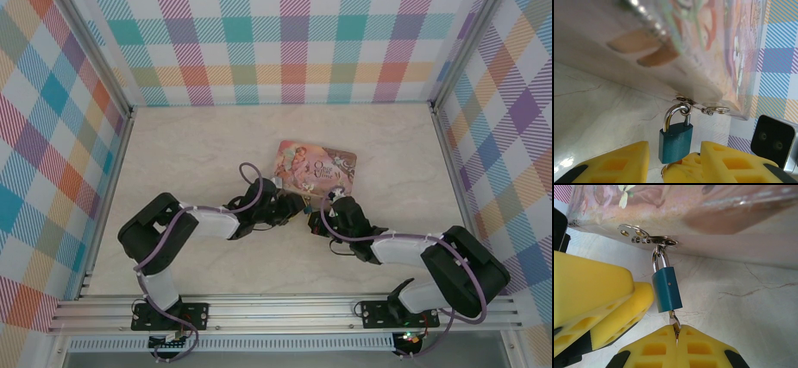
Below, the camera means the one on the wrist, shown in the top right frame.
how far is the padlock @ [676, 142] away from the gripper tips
0.7 cm
